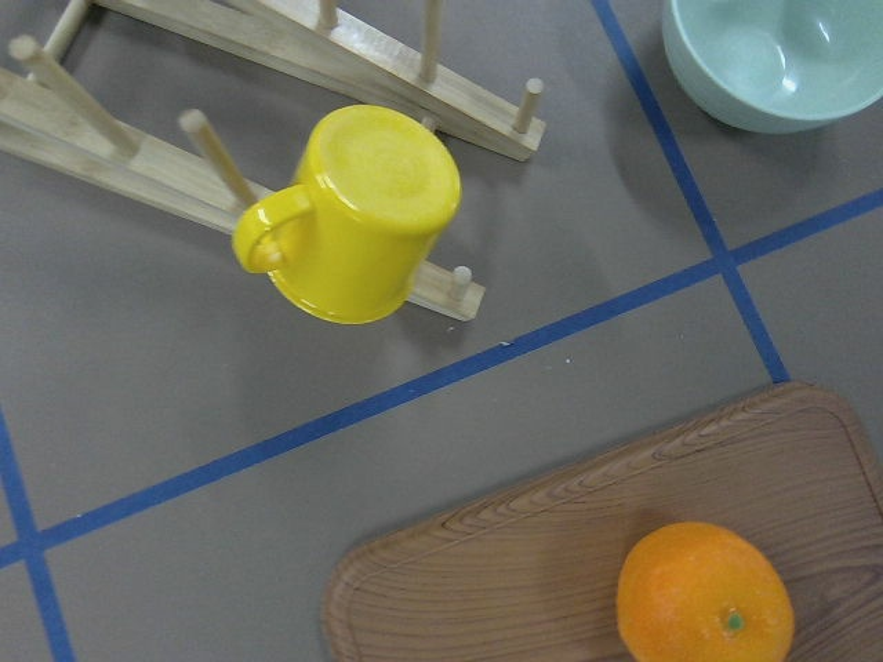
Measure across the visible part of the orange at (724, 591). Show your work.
Physical span: about 7.1 cm
Opposite edges: (618, 591), (785, 591)
Span in pixels = 785 - 618 = 167 px
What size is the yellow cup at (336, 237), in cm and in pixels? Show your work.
Physical span: about 9.4 cm
Opposite edges: (293, 301), (417, 123)
Span in pixels = sqrt((417 - 293)^2 + (301 - 123)^2) = 217 px
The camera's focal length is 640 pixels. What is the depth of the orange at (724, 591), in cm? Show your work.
Distance from the camera = focal length * physical span / span in pixels = 640 * 7.1 / 167 = 27.2 cm
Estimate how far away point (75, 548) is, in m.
0.325
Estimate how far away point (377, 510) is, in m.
0.335
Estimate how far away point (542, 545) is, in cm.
32.4
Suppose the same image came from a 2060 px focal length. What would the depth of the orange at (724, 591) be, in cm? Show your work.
Distance from the camera = focal length * physical span / span in pixels = 2060 * 7.1 / 167 = 87.6 cm
